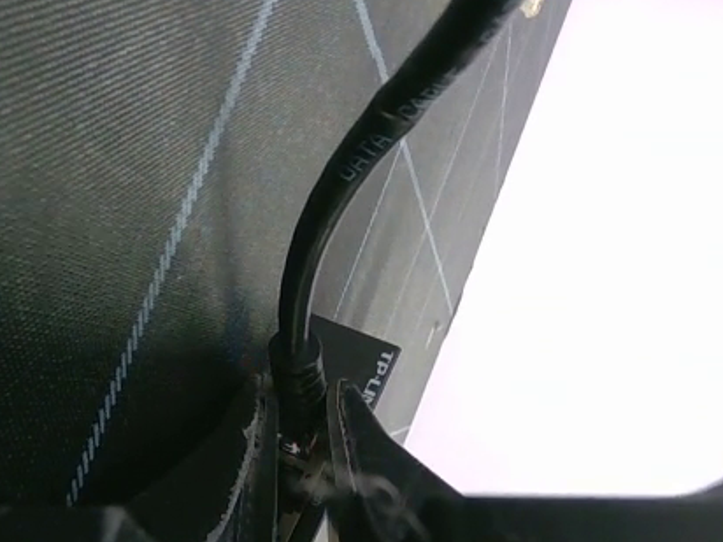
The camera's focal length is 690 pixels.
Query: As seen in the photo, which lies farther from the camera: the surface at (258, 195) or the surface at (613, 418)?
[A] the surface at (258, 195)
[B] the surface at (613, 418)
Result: B
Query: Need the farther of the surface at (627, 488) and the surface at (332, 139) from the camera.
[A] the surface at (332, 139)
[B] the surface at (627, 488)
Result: B
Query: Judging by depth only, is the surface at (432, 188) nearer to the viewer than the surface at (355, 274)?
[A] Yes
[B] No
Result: B
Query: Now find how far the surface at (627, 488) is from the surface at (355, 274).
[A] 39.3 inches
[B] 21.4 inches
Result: B
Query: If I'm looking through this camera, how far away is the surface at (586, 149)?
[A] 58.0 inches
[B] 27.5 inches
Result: B
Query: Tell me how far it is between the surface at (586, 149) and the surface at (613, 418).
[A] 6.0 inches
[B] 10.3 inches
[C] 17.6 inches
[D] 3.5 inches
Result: B
